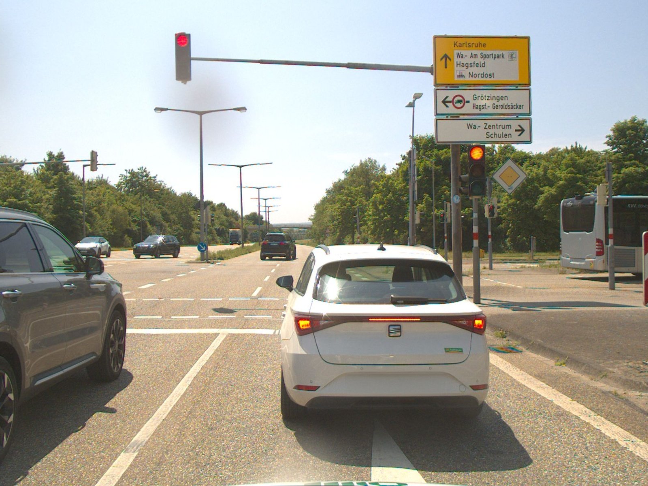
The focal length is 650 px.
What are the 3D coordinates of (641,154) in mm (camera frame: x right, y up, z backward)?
(27290, 7290, -56248)

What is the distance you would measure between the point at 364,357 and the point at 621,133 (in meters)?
58.7

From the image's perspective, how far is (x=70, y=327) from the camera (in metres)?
5.59

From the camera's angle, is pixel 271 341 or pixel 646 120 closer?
pixel 271 341

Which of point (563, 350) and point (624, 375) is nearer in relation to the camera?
point (624, 375)

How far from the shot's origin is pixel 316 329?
4.89 meters

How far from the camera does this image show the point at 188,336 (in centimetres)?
1012

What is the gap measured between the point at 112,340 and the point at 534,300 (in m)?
11.2

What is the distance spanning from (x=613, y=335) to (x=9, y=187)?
2522 inches

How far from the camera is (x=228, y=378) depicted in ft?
23.6

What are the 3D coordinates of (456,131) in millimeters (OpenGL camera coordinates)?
(3432, 2748, -16949)

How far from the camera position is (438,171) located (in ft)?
198

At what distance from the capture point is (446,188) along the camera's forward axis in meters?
59.3

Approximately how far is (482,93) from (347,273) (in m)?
13.2

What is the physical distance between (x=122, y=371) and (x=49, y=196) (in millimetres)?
73699

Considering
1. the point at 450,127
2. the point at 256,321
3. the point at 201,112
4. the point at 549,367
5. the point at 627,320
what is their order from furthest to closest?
the point at 201,112, the point at 450,127, the point at 256,321, the point at 627,320, the point at 549,367

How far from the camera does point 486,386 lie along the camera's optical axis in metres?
4.86

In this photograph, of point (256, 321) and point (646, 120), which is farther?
point (646, 120)

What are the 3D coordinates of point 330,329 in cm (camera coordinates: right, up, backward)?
(5, -61, -486)

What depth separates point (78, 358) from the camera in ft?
20.5

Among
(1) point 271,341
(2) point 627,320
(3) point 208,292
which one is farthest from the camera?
(3) point 208,292

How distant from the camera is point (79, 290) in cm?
586

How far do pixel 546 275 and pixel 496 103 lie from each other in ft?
34.0
